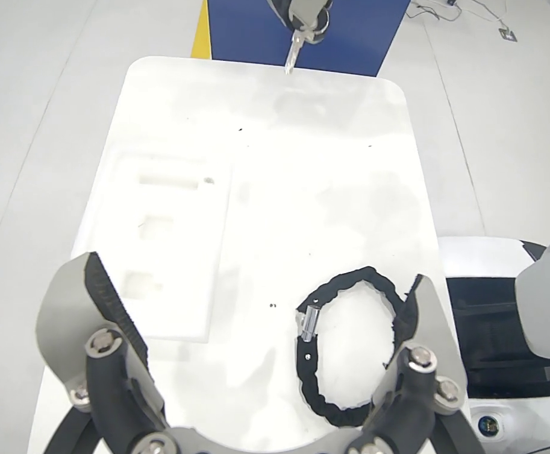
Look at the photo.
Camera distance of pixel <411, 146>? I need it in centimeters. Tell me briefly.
The depth of pixel <411, 146> is 60.9 cm.

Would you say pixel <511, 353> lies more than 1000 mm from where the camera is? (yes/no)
no

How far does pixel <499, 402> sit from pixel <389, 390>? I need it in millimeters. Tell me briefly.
The direct distance between pixel <389, 390> and pixel <499, 402> works out to 797 mm.

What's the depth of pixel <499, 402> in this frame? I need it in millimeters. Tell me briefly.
Pixel <499, 402> is at a depth of 603 mm.

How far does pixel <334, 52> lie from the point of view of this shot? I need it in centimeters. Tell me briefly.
In this image, the depth of pixel <334, 52> is roughly 68.5 cm.

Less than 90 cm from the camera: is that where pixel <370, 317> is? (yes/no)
yes

